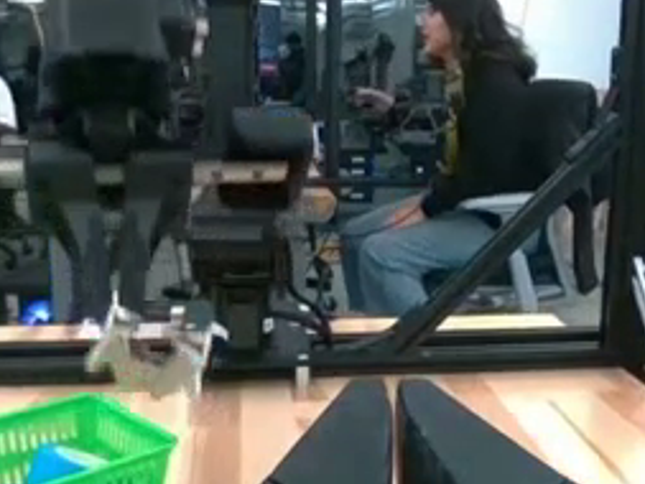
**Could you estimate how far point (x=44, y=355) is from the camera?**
About 0.787 metres.

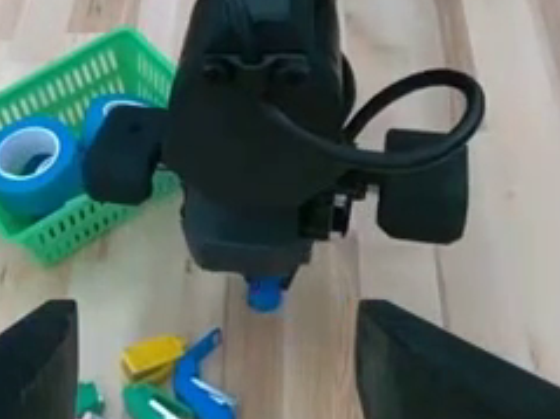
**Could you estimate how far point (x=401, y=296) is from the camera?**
About 0.456 metres.

